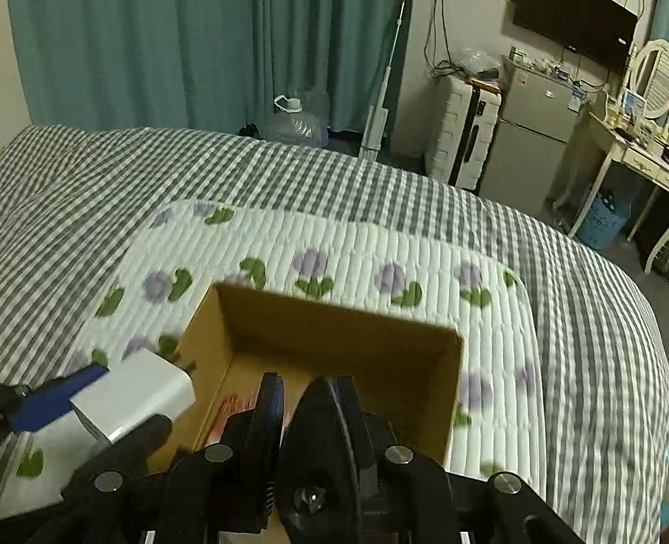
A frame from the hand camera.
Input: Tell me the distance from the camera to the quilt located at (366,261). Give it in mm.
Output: 467 mm.
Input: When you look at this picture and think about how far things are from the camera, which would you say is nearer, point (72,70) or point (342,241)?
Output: Point (342,241).
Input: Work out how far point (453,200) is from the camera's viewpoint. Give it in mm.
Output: 568 mm.
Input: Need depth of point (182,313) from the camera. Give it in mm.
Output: 396 mm.
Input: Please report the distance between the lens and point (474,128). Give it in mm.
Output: 1610 mm.
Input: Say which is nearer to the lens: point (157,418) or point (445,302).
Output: Point (157,418).
